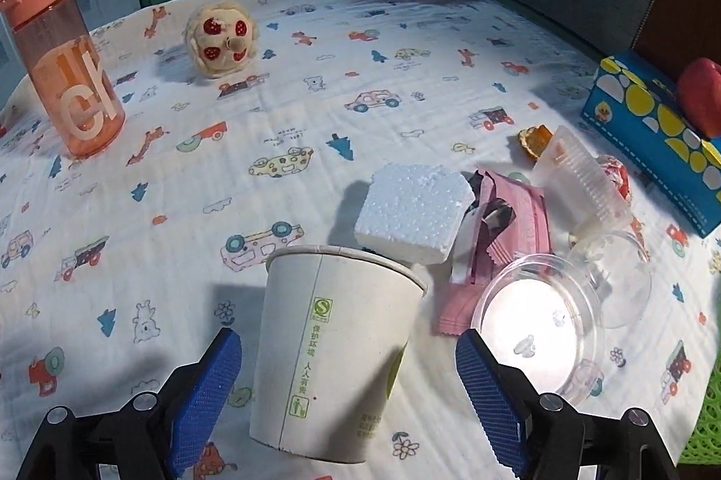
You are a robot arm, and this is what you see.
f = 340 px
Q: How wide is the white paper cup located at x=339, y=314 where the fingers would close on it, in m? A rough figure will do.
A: Approx. 0.06 m.
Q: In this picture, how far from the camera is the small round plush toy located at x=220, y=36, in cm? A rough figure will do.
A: Approx. 27 cm.
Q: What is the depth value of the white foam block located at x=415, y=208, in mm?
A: Approx. 193 mm.
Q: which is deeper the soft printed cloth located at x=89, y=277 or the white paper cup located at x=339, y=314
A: The soft printed cloth.
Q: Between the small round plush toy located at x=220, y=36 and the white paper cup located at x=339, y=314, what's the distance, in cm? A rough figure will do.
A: Approx. 30 cm.
